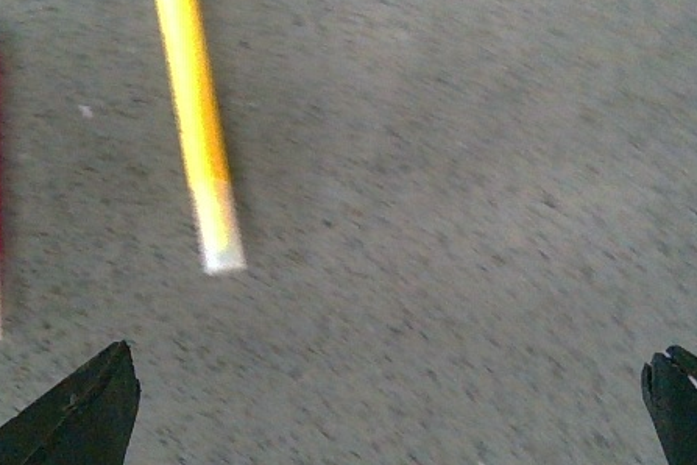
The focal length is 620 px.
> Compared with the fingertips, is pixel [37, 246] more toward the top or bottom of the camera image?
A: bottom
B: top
B: top
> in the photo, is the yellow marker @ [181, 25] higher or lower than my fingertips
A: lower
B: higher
B: higher
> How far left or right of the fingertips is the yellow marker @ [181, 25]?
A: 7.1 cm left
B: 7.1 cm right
A: 7.1 cm left
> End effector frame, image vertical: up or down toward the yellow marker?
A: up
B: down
A: up
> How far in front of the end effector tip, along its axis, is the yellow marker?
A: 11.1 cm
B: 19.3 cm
B: 19.3 cm
